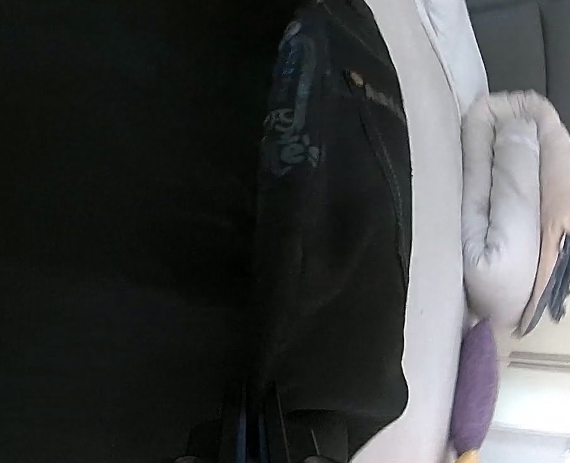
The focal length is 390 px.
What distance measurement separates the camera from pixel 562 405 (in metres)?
2.332

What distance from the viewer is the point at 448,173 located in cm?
89.2

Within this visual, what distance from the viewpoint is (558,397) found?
7.788ft

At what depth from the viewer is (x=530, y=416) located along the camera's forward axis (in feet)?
8.081

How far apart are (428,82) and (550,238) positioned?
60.1cm

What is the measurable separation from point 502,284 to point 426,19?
775 millimetres

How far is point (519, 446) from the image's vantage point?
7.897 feet

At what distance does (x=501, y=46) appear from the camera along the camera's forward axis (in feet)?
4.491

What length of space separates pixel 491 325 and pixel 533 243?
0.306 m

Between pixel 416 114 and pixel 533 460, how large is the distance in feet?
10.313

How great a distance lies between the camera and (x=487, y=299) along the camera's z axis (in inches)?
43.27

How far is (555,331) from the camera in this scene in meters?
2.526

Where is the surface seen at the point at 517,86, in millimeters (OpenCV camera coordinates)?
(1104, -724, 1527)

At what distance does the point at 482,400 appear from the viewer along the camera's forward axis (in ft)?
3.310

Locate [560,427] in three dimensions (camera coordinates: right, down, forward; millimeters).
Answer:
(2301, 1436, 2273)

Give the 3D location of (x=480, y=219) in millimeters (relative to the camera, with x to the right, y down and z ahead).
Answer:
(584, -54, 1066)
